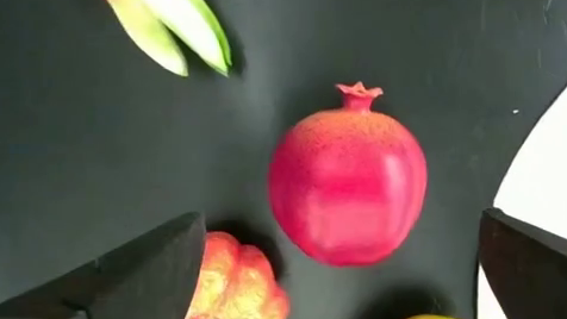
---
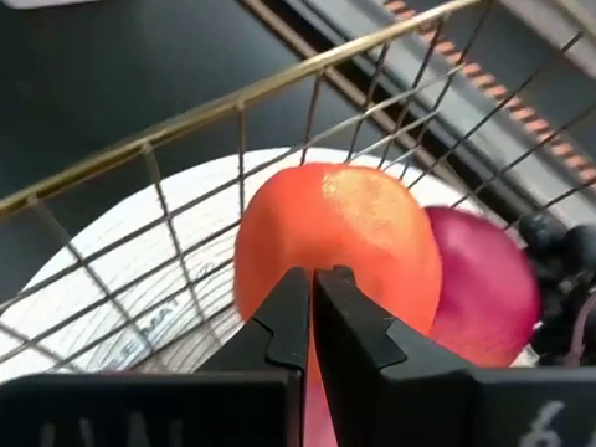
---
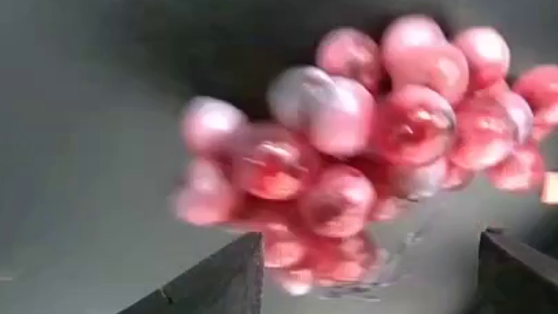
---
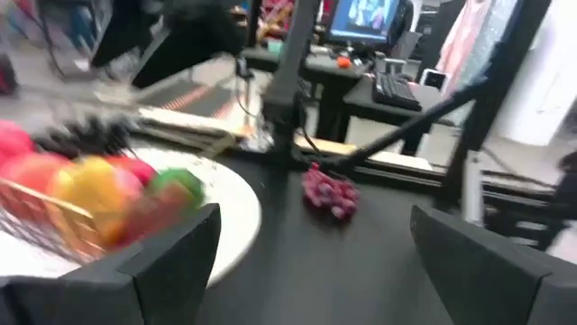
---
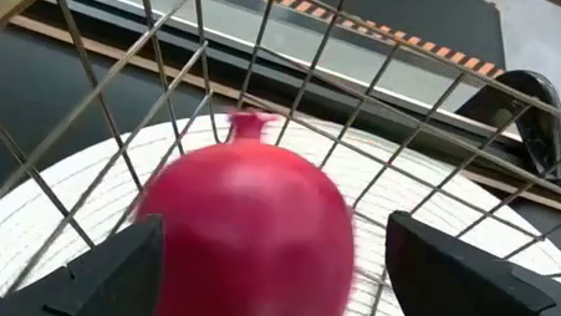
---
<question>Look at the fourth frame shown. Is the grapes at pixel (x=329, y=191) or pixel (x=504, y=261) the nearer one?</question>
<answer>pixel (x=504, y=261)</answer>
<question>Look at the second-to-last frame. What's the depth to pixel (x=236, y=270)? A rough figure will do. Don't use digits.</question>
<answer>three hundred fifty-four millimetres</answer>
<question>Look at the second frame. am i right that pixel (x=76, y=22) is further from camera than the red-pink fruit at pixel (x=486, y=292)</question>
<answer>yes</answer>
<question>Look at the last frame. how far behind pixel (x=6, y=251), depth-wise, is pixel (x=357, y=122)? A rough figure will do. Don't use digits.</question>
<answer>ninety-one millimetres</answer>
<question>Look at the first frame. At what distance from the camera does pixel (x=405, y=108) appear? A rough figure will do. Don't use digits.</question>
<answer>two hundred thirty-three millimetres</answer>
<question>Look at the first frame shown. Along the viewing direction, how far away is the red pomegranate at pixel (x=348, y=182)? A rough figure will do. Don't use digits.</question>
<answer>one hundred sixty-nine millimetres</answer>
